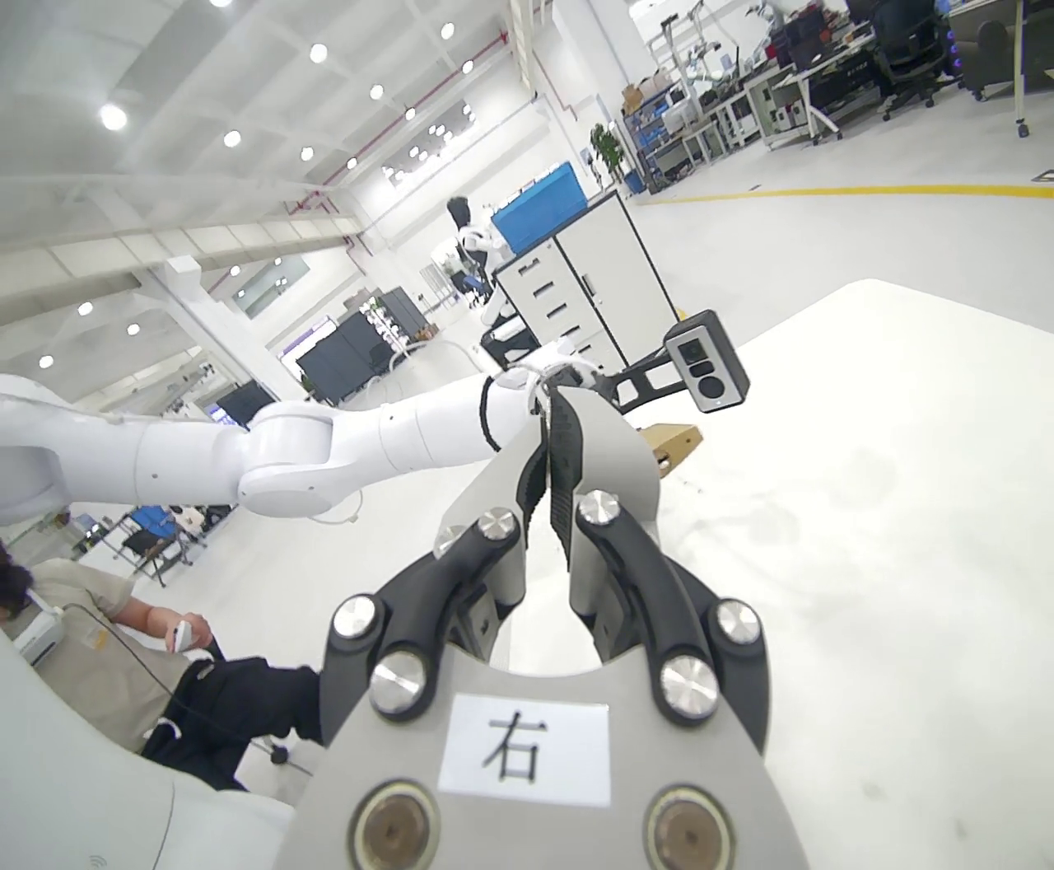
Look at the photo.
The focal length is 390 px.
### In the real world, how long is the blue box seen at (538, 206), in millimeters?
447mm

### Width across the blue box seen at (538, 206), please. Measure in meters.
0.235m

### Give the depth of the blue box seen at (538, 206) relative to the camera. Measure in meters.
1.884m

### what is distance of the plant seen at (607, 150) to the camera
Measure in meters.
5.686m

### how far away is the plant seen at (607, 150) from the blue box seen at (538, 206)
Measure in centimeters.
492.8cm

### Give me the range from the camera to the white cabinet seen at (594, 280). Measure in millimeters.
1996mm

